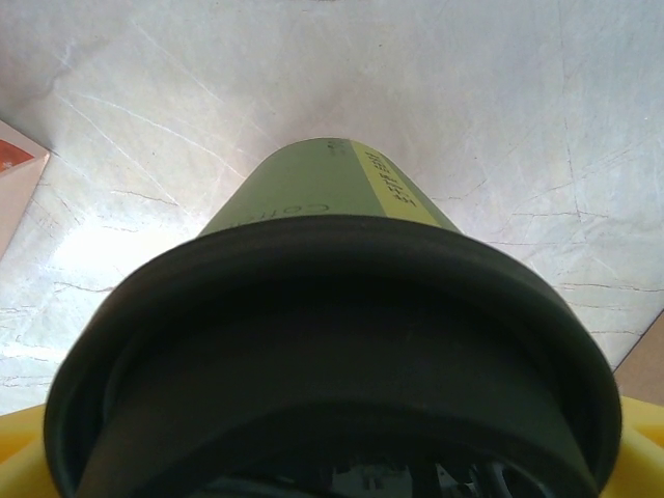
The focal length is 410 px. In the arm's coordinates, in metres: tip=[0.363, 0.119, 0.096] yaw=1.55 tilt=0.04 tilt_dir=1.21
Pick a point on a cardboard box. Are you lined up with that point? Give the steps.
Cardboard box: at (24, 160)
Where the gripper would land: (323, 243)
Error right in the picture ≈ -0.102 m
Error up in the picture ≈ 0.041 m
Picture right, in the arm's axes = (cos(yaw), sin(yaw)) = (cos(1.55), sin(1.55)) = (0.021, 1.000)
Picture up, in the arm's axes = (-sin(yaw), cos(yaw)) = (-1.000, 0.021)
Move = error right × picture right + error up × picture up = -0.102 × (0.021, 1.000) + 0.041 × (-1.000, 0.021) = (-0.043, -0.101) m
New position = tip + move = (0.363, 0.119) + (-0.043, -0.101) = (0.320, 0.018) m
Distance to move = √((-0.043)² + (-0.101)²) = 0.110 m
Lined up (within 0.02 m)? 0.110 ≥ 0.02, so no
